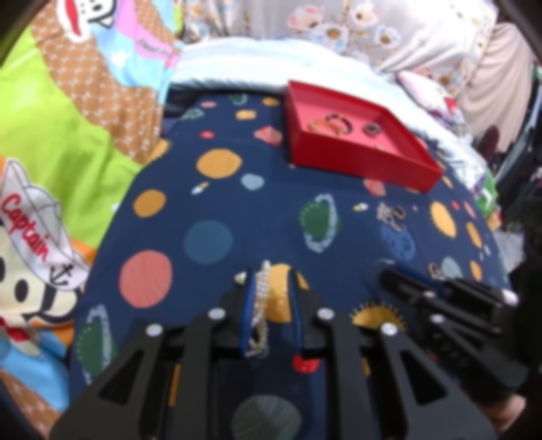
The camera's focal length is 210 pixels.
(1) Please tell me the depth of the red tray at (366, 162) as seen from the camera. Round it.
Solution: approx. 24 cm
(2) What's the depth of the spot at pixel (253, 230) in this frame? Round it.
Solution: approx. 18 cm
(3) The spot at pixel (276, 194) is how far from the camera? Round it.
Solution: approx. 22 cm
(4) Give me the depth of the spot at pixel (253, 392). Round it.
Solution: approx. 10 cm
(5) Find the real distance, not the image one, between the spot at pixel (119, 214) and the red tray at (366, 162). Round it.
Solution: approx. 29 cm
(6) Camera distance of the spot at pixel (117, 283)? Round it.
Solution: approx. 13 cm
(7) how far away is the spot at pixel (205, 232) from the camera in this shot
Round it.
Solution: approx. 17 cm
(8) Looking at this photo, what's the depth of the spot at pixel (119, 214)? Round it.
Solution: approx. 17 cm
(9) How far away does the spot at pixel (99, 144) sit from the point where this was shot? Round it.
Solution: approx. 20 cm
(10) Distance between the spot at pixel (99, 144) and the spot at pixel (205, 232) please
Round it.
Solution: approx. 21 cm
